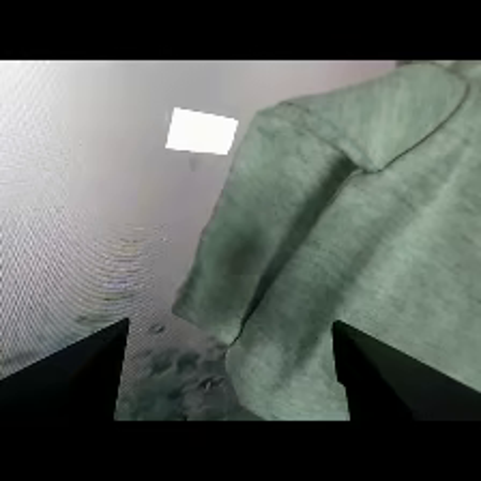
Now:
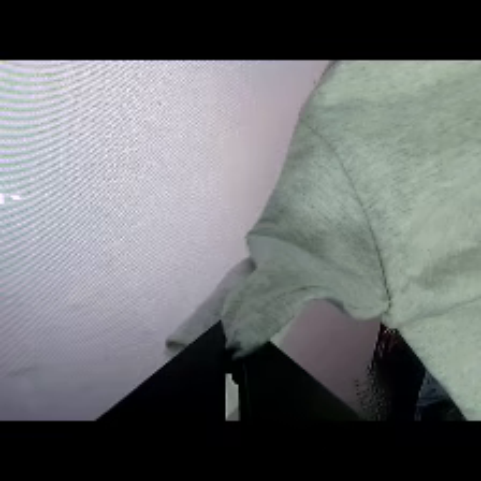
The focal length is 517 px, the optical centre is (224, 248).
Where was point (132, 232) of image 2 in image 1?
out of view
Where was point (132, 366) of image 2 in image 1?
out of view
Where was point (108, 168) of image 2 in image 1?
out of view
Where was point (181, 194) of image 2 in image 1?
out of view
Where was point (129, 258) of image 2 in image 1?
out of view
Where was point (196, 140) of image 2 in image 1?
out of view
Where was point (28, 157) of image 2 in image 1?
out of view
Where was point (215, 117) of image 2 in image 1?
out of view
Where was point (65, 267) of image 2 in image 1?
out of view
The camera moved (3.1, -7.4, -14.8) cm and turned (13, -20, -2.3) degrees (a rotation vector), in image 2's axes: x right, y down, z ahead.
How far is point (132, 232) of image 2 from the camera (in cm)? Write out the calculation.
In image 1: out of view, so can't triangulate
Depth by eye ≈ 26.5 cm
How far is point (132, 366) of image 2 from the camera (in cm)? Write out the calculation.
In image 1: out of view, so can't triangulate
Depth by eye ≈ 28.7 cm
